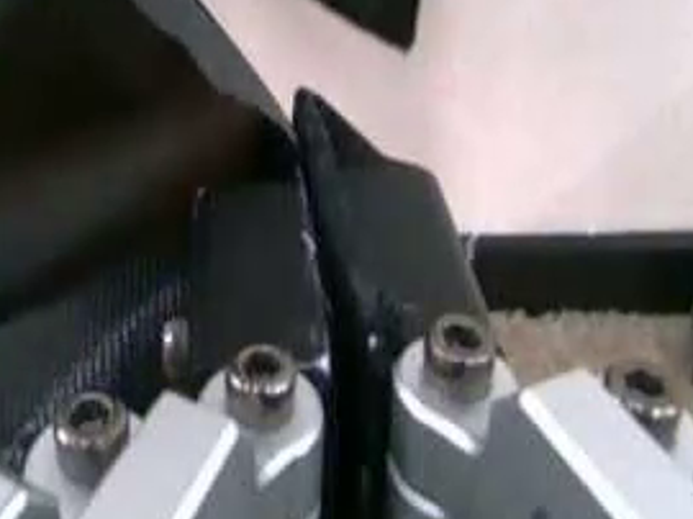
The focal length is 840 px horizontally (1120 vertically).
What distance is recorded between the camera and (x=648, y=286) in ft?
2.052

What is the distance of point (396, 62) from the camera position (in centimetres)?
51.9

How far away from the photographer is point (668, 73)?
536 mm

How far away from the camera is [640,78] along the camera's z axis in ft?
1.761

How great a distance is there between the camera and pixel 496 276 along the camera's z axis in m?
0.618

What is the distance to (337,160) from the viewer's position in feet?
0.413

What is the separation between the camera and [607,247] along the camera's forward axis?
2.013 ft

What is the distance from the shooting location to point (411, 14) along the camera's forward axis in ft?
1.496
